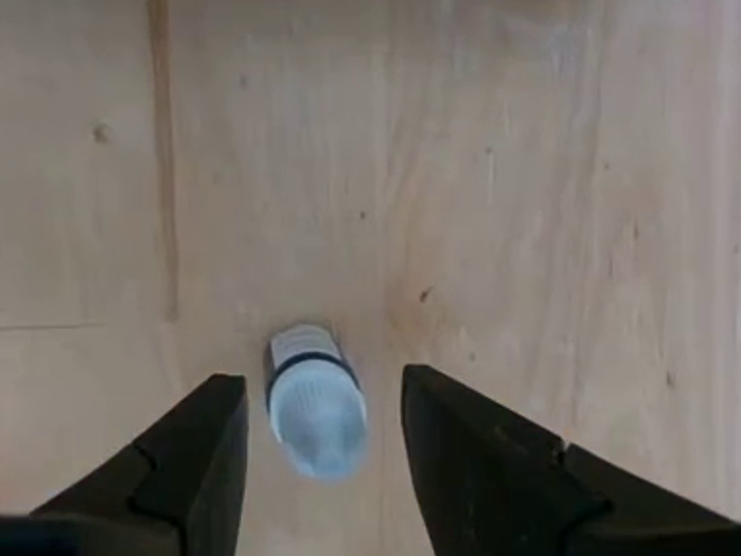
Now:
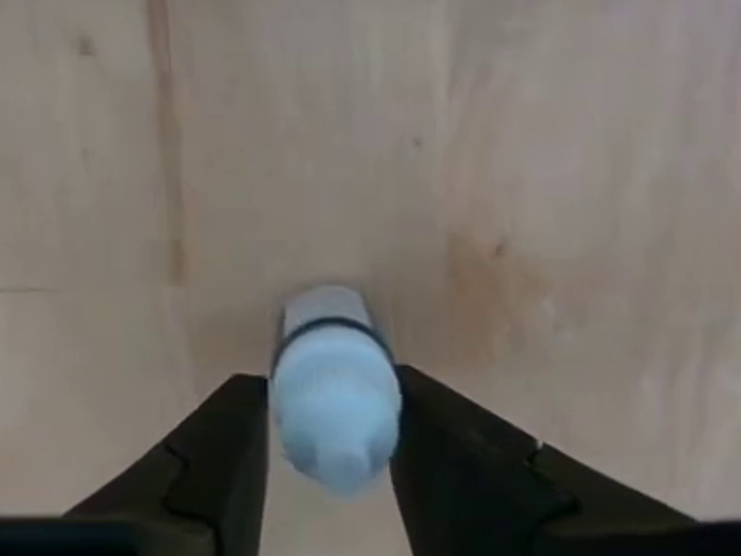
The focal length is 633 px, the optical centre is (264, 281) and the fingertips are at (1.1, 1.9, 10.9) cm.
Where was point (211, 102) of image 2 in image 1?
[203, 179]
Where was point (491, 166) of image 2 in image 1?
[417, 233]
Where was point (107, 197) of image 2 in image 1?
[116, 252]
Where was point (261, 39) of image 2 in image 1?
[243, 132]
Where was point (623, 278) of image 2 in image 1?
[515, 319]
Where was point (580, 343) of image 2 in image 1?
[486, 369]
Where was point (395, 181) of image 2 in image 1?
[346, 244]
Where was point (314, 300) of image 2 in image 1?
[294, 336]
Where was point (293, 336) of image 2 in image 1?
[284, 367]
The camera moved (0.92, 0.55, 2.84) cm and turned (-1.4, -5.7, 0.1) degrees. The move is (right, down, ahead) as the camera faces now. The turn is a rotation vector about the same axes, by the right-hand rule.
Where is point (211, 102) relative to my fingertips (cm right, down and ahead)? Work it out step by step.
Same point in image 1: (203, 179)
Lens distortion: small
Corrected for the turn = (203, 179) rotated by (1.4, 5.7, -0.1) degrees = (266, 164)
Shift in y = 164 - 102 = 62 px
Pixels from centre = 164 - 281 = -117 px
Depth = (focal length * move down - pixels from centre * move ahead) / shift = (633 * 0.55 - (-117) * 2.84) / 62 = (348.15 - (-332.28)) / 62 = 680.43 / 62 = 11.0 cm
Right of the camera = (x - centre x) * depth / focal length = (211 - 264) * 11.0 / 633 = -0.9 cm
Down from the camera = (y - centre y) * depth / focal length = (102 - 281) * 11.0 / 633 = -3.1 cm
Offset = (right, down, depth) - fingertips = (-0.9, -3.1, 11.0) - (1.1, 1.9, 10.9) = (-2.0, -5.0, 0.1) cm
Would closing now pinch that exact spot? no
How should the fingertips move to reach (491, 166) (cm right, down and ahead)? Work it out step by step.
Same point in image 1: (417, 233)
Lens distortion: small
Corrected for the turn = (417, 233) rotated by (1.4, 5.7, -0.1) degrees = (486, 215)
Shift in y = 215 - 166 = 49 px
Pixels from centre = 215 - 281 = -66 px
Depth = (focal length * move down - pixels from centre * move ahead) / shift = (633 * 0.55 - (-66) * 2.84) / 49 = (348.15 - (-187.44)) / 49 = 535.59 / 49 = 10.9 cm
Right of the camera = (x - centre x) * depth / focal length = (491 - 264) * 10.9 / 633 = 3.9 cm
Down from the camera = (y - centre y) * depth / focal length = (166 - 281) * 10.9 / 633 = -2.0 cm
Offset = (right, down, depth) - fingertips = (3.9, -2.0, 10.9) - (1.1, 1.9, 10.9) = (2.8, -3.9, 0.0) cm
Would closing now pinch that exact spot? no
